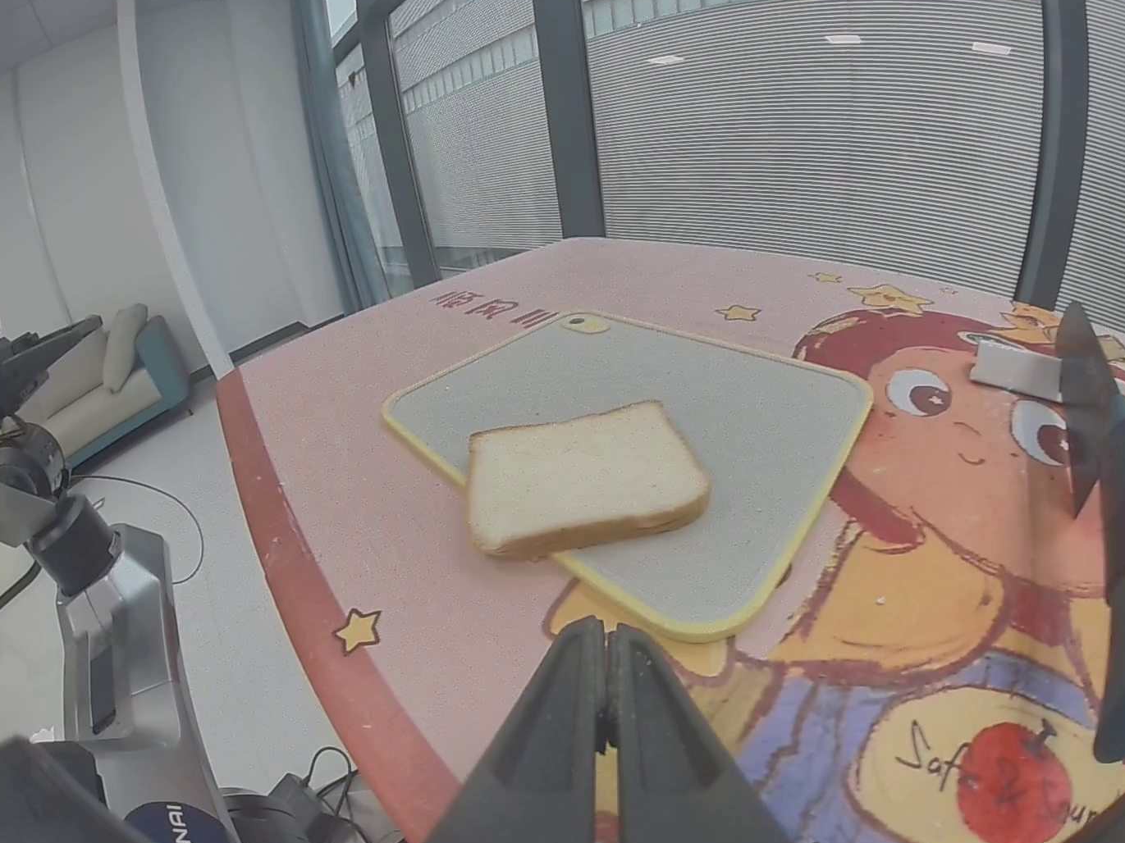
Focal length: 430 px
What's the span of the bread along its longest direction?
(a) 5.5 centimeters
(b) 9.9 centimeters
b
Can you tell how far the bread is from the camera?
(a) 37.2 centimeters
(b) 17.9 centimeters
b
